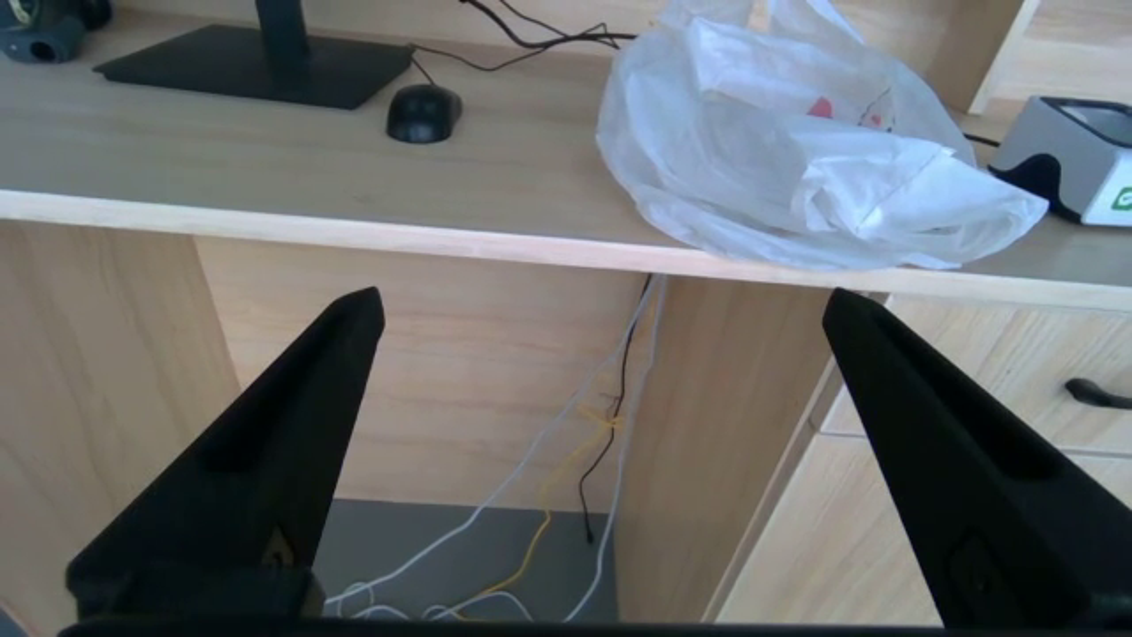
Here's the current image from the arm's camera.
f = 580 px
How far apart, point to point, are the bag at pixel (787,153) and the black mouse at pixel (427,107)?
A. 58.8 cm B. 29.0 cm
B
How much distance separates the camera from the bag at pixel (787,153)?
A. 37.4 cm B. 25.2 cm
B
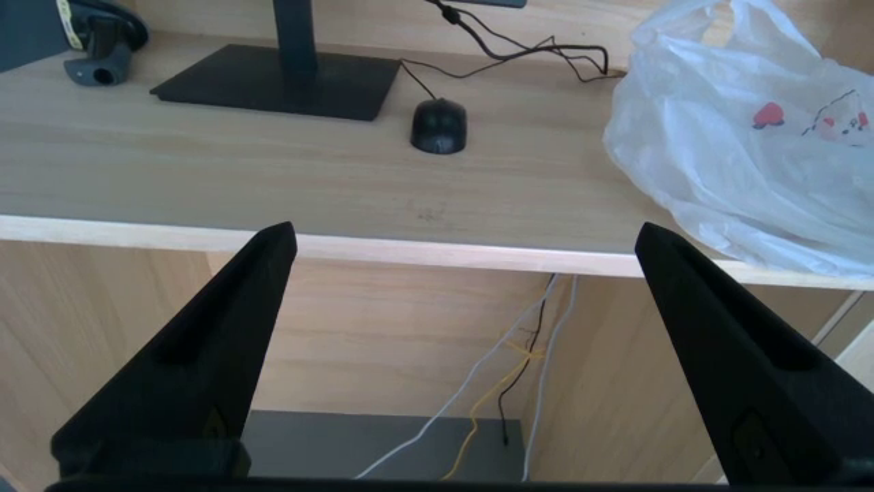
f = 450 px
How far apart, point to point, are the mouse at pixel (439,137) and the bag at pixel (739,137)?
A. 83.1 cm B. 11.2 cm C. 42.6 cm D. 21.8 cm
D
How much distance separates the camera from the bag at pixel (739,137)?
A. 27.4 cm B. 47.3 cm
A
